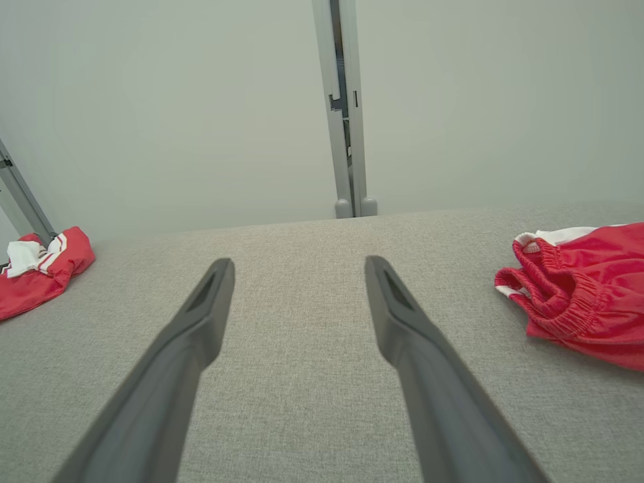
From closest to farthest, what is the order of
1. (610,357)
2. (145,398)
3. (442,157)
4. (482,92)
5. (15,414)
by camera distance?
(145,398)
(610,357)
(15,414)
(482,92)
(442,157)

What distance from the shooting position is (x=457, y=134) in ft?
2.571

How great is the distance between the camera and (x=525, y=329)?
0.302m

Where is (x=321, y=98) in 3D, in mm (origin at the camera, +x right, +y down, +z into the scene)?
(-2, -332, 772)

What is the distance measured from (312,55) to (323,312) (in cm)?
61.9

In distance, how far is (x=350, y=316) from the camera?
33.4 centimetres

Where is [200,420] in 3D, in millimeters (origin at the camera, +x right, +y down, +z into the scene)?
(-99, 147, 260)

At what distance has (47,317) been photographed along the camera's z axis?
1.292 feet

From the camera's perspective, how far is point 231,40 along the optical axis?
71.9 cm

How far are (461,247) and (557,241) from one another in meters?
0.096

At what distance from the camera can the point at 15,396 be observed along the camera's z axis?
298 millimetres

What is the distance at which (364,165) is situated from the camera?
84.9 cm

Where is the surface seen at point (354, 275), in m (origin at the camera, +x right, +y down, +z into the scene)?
(0.037, 0.039, 0.388)

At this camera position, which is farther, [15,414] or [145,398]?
[15,414]

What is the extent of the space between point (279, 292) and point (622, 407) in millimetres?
295

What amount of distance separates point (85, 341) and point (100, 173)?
748mm

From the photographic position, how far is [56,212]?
3.248ft

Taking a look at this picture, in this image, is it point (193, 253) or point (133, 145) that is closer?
point (193, 253)

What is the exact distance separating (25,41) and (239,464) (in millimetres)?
1083

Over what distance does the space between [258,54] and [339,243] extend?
0.532 metres

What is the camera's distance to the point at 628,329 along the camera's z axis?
0.242 m

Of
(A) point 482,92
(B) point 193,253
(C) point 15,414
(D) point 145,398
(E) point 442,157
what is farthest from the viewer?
(E) point 442,157
